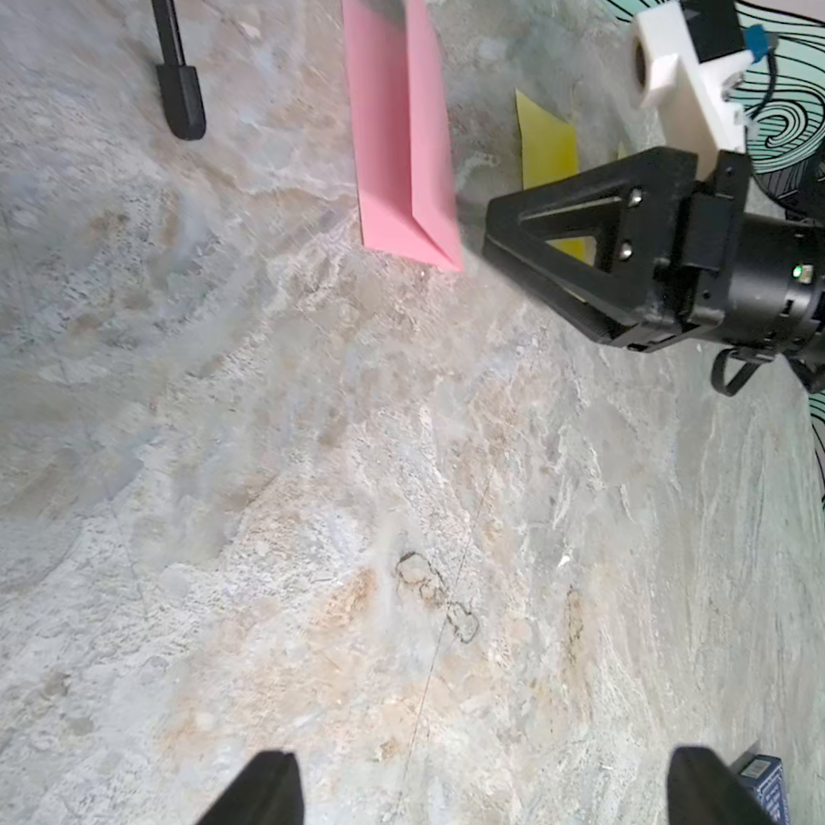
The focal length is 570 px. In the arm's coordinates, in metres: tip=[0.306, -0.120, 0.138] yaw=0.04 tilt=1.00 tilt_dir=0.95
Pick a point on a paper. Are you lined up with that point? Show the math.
Paper: pixel (422, 166)
Where the gripper would land if lowered vertically: (198, 696)
Gap right in the image ~ 0.073 m
Gap up in the image ~ 0.224 m
Image right, in the arm's axes = (cos(yaw), sin(yaw)) = (cos(0.04), sin(0.04)) = (0.999, 0.040)
Image up, in the arm's axes = (-sin(yaw), cos(yaw)) = (-0.040, 0.999)
Move = gap right * image right + gap up * image up = 0.073 * (0.999, 0.040) + 0.224 * (-0.040, 0.999) = (0.064, 0.227) m
Goal = tip + move = (0.306, -0.120) + (0.064, 0.227) = (0.370, 0.107) m
Distance to move = sqrt(0.064**2 + 0.227**2) = 0.236 m
Lined up (within 0.02 m)? 0.236 >= 0.02, so no
